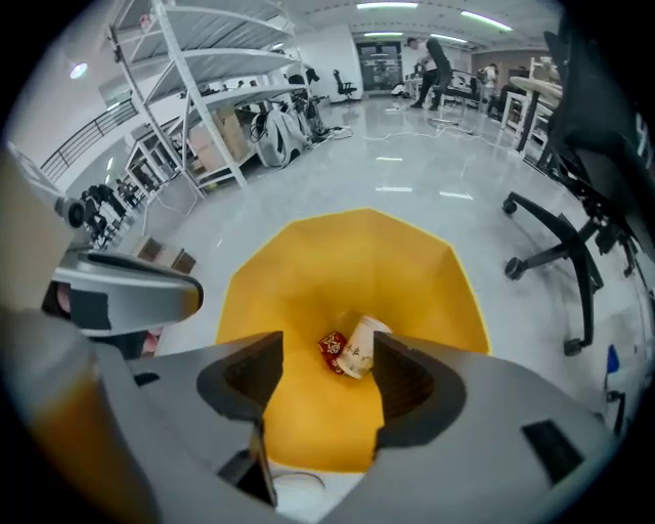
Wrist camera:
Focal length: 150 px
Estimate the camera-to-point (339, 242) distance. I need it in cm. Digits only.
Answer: 19.7
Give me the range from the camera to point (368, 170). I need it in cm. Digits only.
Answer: 76.6
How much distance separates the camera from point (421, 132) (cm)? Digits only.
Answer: 104.6
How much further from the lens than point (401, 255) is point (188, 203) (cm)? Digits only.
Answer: 92.2
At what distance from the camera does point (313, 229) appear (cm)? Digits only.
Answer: 18.2
